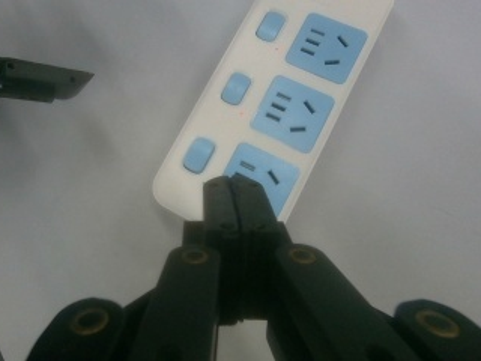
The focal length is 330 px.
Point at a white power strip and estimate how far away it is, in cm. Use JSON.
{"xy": [262, 119], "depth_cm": 17.2}
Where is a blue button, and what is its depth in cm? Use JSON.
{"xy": [200, 152], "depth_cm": 17.1}
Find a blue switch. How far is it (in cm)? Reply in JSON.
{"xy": [238, 84], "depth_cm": 17.7}
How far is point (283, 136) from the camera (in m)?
0.17
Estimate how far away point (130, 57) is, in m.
0.22
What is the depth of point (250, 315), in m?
0.08
